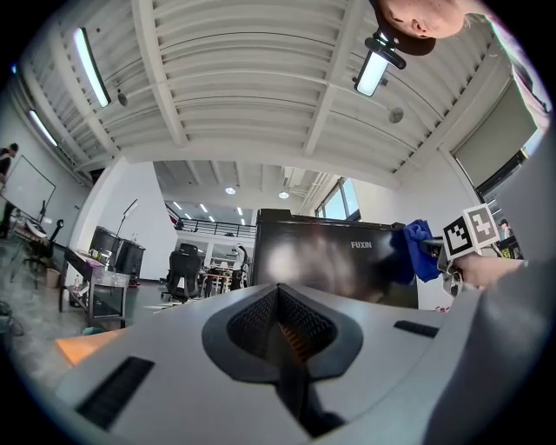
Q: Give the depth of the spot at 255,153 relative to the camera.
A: 1.74 m
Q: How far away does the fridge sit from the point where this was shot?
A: 0.22 m
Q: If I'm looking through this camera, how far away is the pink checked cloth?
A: pink checked cloth not visible
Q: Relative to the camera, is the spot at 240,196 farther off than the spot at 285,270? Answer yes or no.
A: yes
